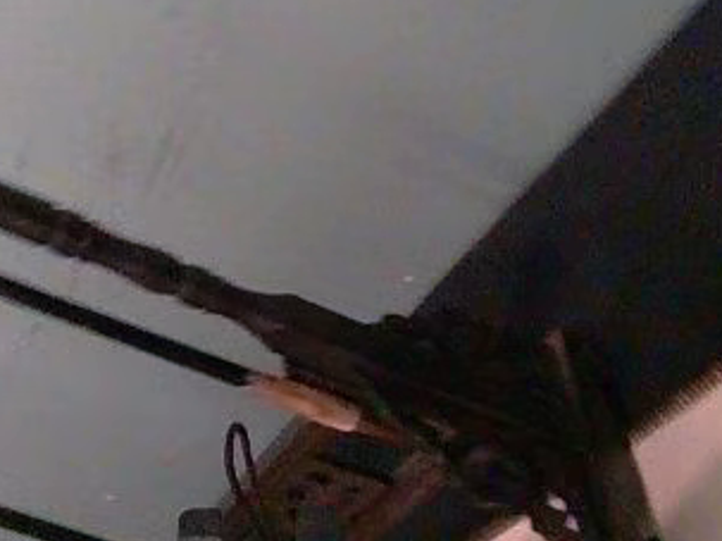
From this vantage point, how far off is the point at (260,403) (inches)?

22.8in

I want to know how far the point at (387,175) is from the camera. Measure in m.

0.455m

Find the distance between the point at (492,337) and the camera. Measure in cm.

33.8cm

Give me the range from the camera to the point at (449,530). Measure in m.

0.406m

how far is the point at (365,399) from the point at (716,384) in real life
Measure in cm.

11.0cm

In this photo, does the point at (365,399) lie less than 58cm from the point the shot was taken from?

yep

